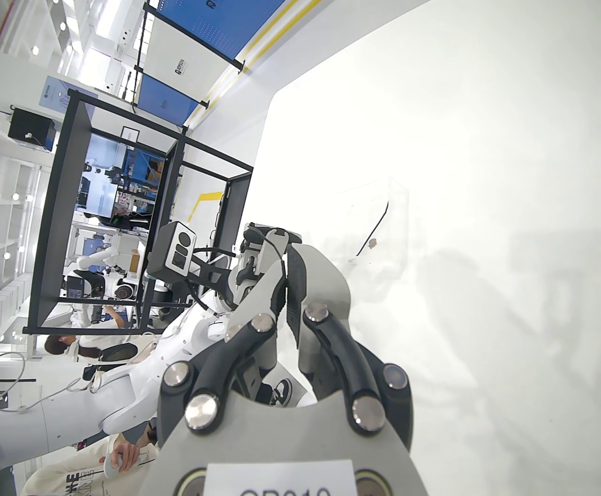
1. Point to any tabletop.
(492,117)
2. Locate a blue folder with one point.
not in this picture
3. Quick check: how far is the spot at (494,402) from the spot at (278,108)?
approx. 68 centimeters
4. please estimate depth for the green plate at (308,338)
green plate not found
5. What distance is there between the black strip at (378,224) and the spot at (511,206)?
approx. 14 centimeters
